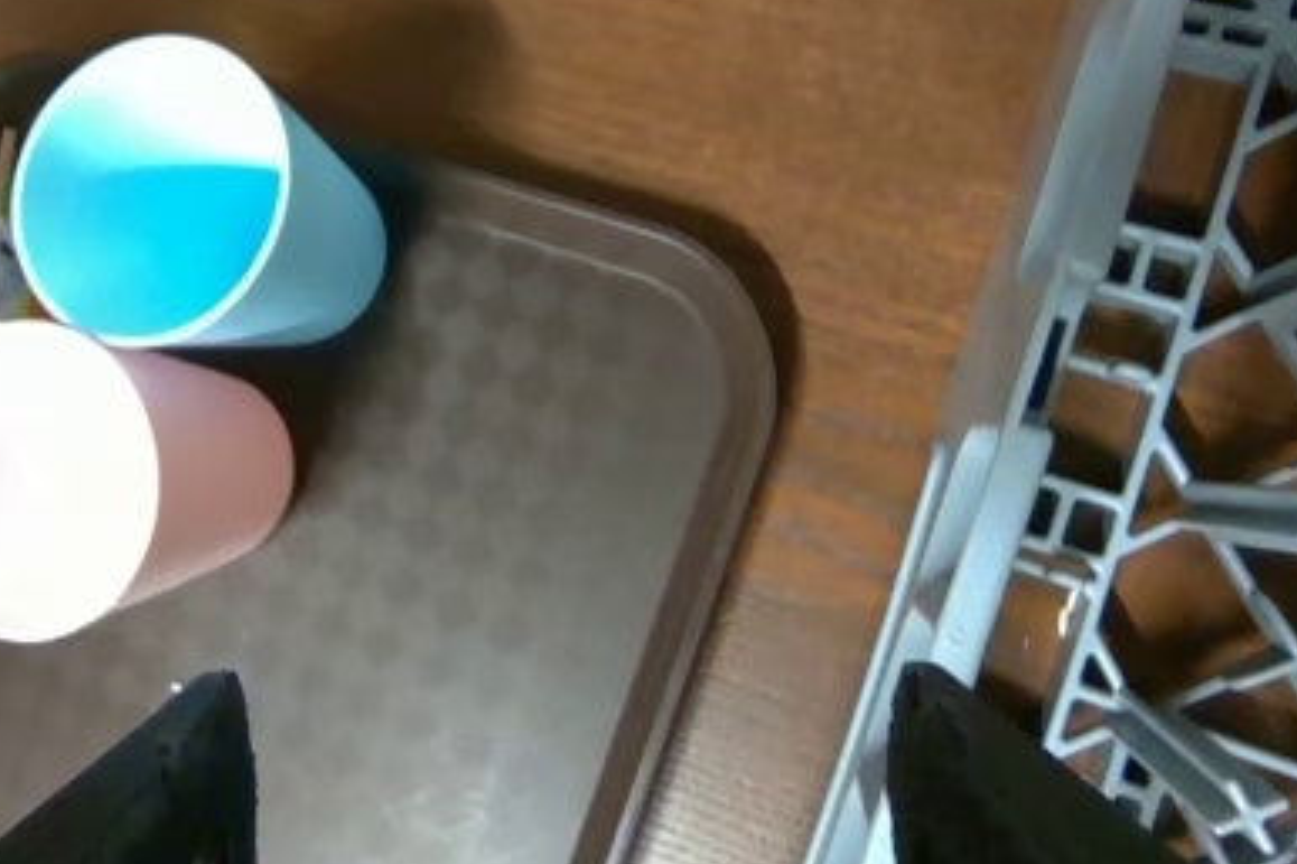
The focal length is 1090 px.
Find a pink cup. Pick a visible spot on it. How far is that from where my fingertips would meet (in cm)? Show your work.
Where the fingertips would meet: at (578, 761), depth ~ 9.5 cm
Pink cup: at (95, 462), depth ~ 26.0 cm
Ahead = object depth - fingertip depth = 26.0 - 9.5 = 16.5 cm
Right of the fingertips ~ -11.6 cm
Down from the fingertips ~ -1.1 cm
Total distance = sqrt(ahead**2 + right**2 + down**2) = sqrt(16.5**2 + (-11.6)**2 + (-1.1)**2) = 20.2 cm
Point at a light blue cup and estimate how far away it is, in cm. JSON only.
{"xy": [199, 220], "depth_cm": 31.8}
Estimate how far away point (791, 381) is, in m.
0.307
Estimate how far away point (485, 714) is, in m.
0.315
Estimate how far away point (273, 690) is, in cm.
33.1
